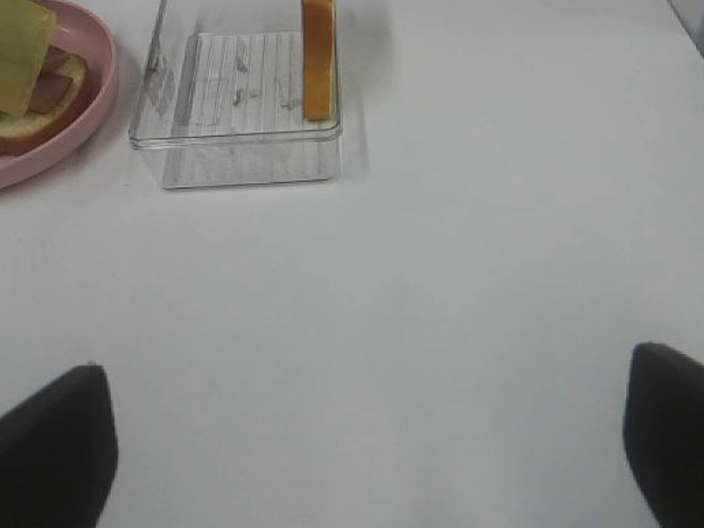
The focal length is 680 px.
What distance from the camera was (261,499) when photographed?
331 millimetres

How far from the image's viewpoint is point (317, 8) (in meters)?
0.415

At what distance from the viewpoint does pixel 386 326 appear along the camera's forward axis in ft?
1.263

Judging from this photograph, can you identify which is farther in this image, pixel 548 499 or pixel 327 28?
pixel 327 28

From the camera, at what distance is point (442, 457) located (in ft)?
1.112

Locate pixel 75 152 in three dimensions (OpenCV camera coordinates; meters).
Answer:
(-0.193, -0.078, 0.480)

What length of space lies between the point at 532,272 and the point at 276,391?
163 mm

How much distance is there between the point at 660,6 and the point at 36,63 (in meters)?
0.490

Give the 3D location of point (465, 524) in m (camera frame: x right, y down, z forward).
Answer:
(0.052, 0.118, 0.320)

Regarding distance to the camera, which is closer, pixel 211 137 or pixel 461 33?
pixel 211 137

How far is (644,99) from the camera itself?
1.611ft

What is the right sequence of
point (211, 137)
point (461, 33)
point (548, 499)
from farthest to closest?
point (461, 33) → point (211, 137) → point (548, 499)

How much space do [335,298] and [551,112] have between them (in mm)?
219

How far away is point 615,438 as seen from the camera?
34.1 cm

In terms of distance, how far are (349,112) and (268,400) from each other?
0.229 metres

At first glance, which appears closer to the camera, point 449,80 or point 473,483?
point 473,483

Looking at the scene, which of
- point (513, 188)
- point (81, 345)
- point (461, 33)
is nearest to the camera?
point (81, 345)

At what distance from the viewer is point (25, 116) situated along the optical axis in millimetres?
467

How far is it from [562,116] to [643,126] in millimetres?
55

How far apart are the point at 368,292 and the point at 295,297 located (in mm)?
42

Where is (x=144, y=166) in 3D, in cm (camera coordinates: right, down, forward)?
(-14.3, -6.7, 47.0)

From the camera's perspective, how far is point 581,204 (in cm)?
43.4

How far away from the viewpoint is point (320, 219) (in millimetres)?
434
